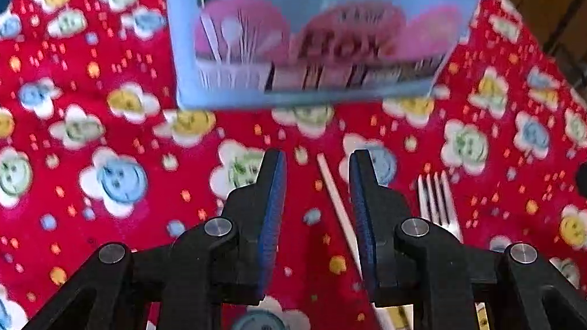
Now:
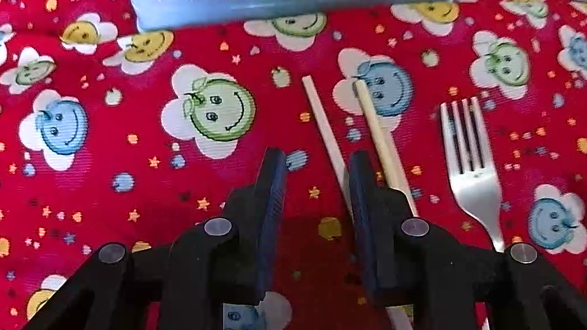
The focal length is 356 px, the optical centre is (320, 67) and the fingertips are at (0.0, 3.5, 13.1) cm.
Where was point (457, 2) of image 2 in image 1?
[434, 97]
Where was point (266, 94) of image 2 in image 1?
[290, 167]
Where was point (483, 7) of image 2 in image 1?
[454, 101]
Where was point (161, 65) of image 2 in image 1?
[209, 140]
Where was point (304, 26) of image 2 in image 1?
[318, 116]
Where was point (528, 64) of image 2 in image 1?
[487, 146]
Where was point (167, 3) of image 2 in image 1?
[212, 90]
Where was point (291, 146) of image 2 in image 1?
[309, 205]
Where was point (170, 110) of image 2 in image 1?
[217, 176]
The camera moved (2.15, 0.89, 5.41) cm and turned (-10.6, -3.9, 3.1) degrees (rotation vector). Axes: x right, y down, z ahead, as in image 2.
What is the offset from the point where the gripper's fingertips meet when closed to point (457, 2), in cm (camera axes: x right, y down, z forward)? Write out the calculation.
Match in image 1: (434, 97)
Lens distortion: too large to triangulate
Depth by eye ≈ 18.9 cm
Right of the camera ≈ 7.8 cm
Down from the camera ≈ -3.7 cm
Offset = (right, down, depth) − fingertips = (7.8, -3.7, 18.9) − (0.0, 3.5, 13.1) = (7.8, -7.2, 5.8) cm
If I closed now, would that point be between the fingertips? no
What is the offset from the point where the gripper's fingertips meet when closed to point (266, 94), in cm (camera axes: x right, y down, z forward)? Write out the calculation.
Match in image 1: (290, 167)
Lens distortion: small
Corrected for the turn = (290, 167) rotated by (10.6, 3.9, -3.1) degrees = (318, 99)
Parallax in x = 318 − 266 = 52 px
Pixels from centre = 318 − 320 = -2 px
Depth = (focal length × move right − pixels from centre × move ahead) / parallax = (356 × 2.15 − (-2) × 5.41) / 52 = (765.4 − (-10.82)) / 52 = 776.22 / 52 = 14.9 cm
Right of the camera = (x − centre x) × depth / focal length = (266 − 320) × 14.9 / 356 = -2.3 cm
Down from the camera = (y − centre y) × depth / focal length = (94 − 67) × 14.9 / 356 = 1.1 cm
Offset = (right, down, depth) − fingertips = (-2.3, 1.1, 14.9) − (0.0, 3.5, 13.1) = (-2.3, -2.4, 1.8) cm
If I closed now, would that point be between the fingertips? no
